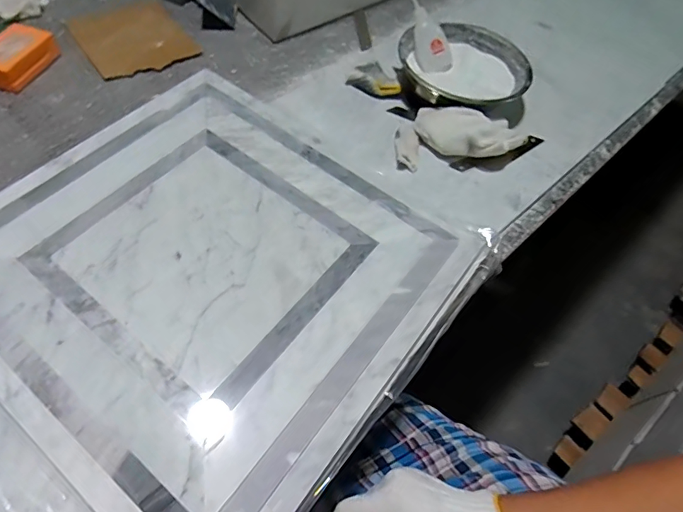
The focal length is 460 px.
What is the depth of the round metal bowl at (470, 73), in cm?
58.5
